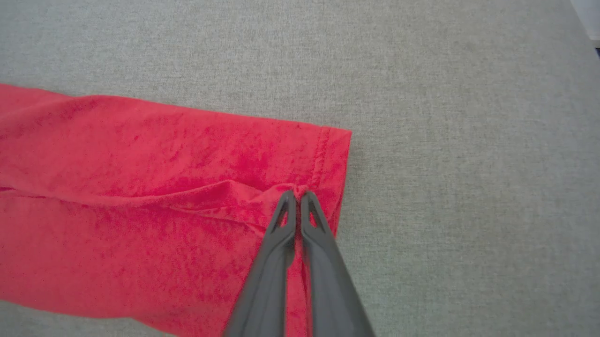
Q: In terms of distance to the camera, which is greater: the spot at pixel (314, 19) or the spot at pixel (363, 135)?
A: Looks like the spot at pixel (314, 19).
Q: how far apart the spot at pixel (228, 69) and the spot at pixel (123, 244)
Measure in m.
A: The distance is about 0.132 metres.
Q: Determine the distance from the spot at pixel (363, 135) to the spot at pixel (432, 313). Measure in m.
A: 0.112 metres or so.
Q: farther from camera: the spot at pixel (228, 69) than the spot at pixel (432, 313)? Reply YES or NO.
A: YES.
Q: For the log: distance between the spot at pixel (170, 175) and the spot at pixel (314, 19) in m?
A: Around 0.154 metres.
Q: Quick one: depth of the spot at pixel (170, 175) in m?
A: It's 0.138 metres away.
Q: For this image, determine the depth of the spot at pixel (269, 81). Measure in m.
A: That's 0.162 metres.
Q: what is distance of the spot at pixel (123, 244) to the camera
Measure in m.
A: I'd estimate 0.134 metres.
